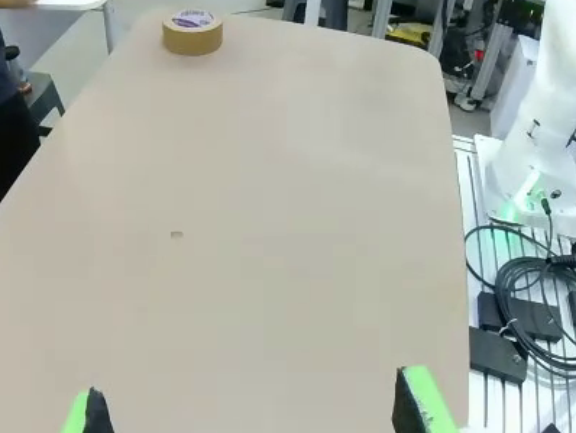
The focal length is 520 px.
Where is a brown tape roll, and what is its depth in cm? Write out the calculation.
Pixel: (190, 32)
Endpoints: (162, 32), (222, 32)
Span in the image = 222 - 162 = 60 px
Real span ~ 10.5 cm
Depth = focal length * real span / span in the image = 520 * 10.5 / 60 = 91.0 cm
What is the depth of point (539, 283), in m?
0.754
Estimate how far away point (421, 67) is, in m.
0.889
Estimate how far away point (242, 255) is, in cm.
60.3
